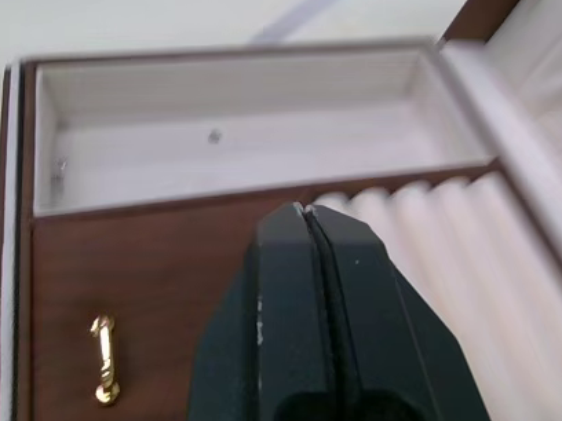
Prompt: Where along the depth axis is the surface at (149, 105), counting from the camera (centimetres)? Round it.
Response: It's about 20 centimetres away.

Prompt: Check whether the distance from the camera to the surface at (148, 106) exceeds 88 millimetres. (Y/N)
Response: Y

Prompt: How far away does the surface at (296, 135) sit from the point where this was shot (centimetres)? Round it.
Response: Looks like 22 centimetres.

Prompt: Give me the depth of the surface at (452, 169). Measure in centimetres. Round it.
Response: I'd estimate 18 centimetres.

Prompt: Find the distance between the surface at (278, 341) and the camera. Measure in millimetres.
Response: About 62 millimetres from the camera.

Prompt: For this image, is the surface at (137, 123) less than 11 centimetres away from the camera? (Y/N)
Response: N

